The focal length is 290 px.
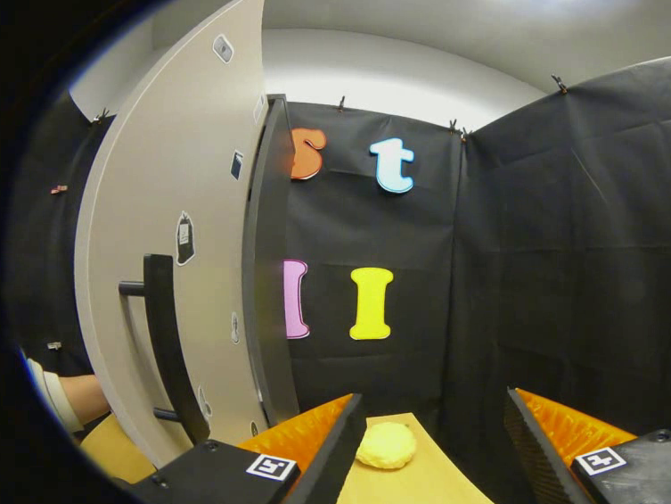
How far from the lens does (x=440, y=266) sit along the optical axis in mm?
1161

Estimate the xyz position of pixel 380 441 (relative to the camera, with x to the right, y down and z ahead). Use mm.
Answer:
(65, 522, 551)

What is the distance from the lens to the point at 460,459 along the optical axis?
0.913 m

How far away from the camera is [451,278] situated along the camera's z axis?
116.8 cm

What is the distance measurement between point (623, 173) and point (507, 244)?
0.505 metres

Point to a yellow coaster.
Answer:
(386,446)

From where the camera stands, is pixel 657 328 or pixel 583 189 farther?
pixel 583 189

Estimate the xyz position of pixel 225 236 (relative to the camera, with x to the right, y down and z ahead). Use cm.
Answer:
(-15.7, -2.5, 37.7)

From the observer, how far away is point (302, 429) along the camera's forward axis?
10.4 centimetres

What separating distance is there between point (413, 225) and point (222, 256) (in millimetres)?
928

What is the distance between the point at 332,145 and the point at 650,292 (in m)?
1.195

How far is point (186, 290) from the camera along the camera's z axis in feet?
0.849

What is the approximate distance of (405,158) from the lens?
3.771 ft

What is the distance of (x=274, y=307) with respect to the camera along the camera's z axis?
24.36 inches

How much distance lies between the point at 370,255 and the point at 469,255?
0.412m

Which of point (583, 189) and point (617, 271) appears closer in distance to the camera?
point (617, 271)

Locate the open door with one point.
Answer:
(172, 235)

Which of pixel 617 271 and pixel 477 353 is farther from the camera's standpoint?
pixel 477 353

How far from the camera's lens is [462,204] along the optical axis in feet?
3.809
